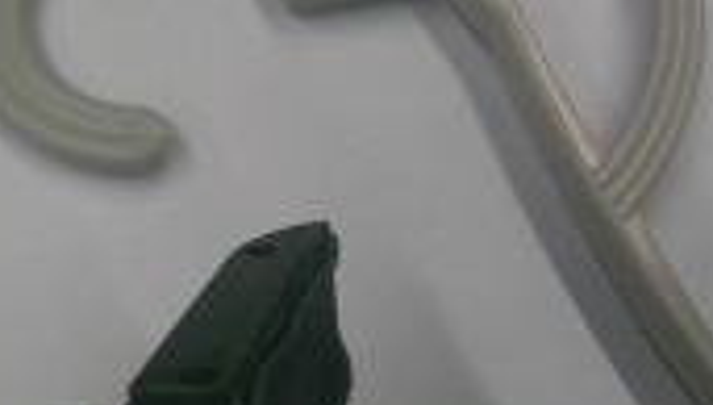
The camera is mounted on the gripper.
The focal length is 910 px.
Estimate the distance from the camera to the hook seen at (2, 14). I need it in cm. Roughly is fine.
18 centimeters.
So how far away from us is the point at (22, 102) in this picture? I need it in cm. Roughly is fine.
17 centimeters.
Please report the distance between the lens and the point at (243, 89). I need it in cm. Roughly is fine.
17 centimeters.
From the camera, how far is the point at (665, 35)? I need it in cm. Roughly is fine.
18 centimeters.
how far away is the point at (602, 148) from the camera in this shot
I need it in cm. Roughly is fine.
17 centimeters.
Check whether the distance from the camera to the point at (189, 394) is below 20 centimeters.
Yes.
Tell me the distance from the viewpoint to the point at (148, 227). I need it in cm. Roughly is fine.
16 centimeters.
